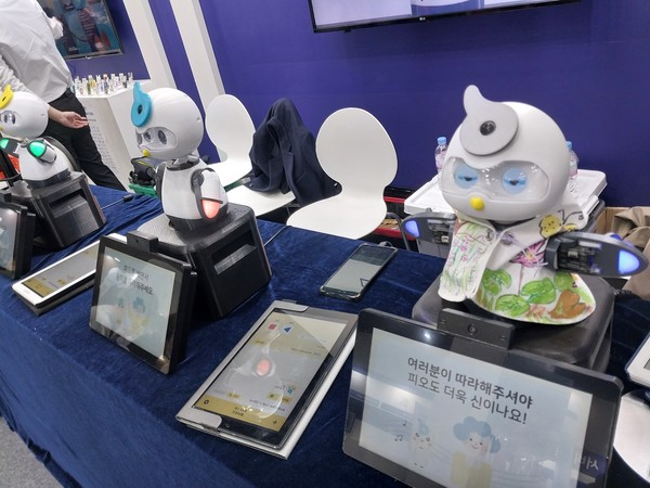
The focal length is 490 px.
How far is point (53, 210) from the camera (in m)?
1.227
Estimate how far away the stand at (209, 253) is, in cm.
89.7
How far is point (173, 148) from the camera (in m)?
0.760
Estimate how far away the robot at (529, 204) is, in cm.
47.5
